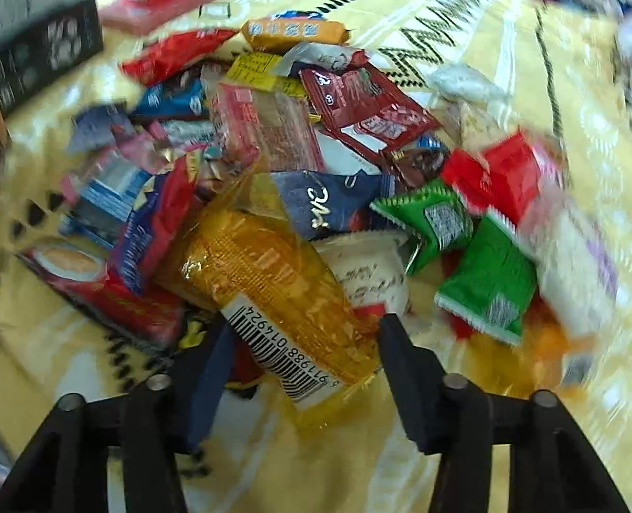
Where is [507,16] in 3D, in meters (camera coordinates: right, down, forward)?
(0.471, -0.567, 0.506)

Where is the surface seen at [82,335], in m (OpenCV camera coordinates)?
(-0.105, 0.038, 0.115)

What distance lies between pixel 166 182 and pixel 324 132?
0.369 ft

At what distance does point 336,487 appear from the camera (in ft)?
0.365

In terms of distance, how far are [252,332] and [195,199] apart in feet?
0.207

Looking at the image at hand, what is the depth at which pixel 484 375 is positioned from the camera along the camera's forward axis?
0.154 m

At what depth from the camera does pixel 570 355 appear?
0.129 meters

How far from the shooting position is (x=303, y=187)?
15.6 centimetres

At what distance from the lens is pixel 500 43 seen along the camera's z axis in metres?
0.380

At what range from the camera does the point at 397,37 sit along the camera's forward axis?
0.314 m

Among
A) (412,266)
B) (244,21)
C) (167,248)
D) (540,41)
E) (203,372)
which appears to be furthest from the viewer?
(540,41)

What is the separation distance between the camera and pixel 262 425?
0.119m

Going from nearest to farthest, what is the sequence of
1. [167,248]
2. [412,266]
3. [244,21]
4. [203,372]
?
[203,372]
[167,248]
[412,266]
[244,21]

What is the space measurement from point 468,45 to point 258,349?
468mm

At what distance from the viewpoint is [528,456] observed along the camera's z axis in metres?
0.051

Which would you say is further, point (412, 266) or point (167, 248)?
point (412, 266)

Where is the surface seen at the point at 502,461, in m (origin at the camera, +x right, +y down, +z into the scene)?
(0.104, 0.115, 0.129)

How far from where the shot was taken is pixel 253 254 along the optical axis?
0.372 feet

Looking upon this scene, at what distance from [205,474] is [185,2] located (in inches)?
16.97

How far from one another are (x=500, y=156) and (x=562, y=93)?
1.214 feet

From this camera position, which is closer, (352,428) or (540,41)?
(352,428)

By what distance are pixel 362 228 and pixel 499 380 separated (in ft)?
0.382

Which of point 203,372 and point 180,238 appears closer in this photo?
point 203,372
